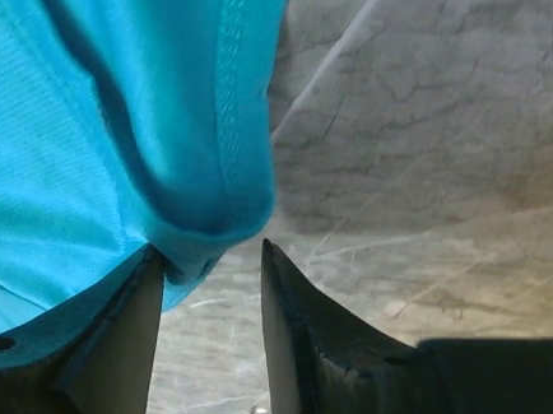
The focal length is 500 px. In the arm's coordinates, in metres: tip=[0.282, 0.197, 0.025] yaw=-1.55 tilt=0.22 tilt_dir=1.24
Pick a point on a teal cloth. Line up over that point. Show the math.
Teal cloth: at (41, 60)
Going straight down, the gripper lands at: (210, 253)
Error right in the picture ≈ -0.044 m
Error up in the picture ≈ 0.055 m
Picture right, in the arm's axes = (cos(yaw), sin(yaw)) = (cos(-1.55), sin(-1.55)) = (0.021, -1.000)
Picture up, in the arm's axes = (-sin(yaw), cos(yaw)) = (1.000, 0.021)
Move = error right × picture right + error up × picture up = -0.044 × (0.021, -1.000) + 0.055 × (1.000, 0.021) = (0.054, 0.045) m
New position = tip + move = (0.282, 0.197) + (0.054, 0.045) = (0.336, 0.242) m
Length of the move = √(0.054² + 0.045²) = 0.070 m
Already lined up (within 0.02 m)? 0.070 ≥ 0.02, so no
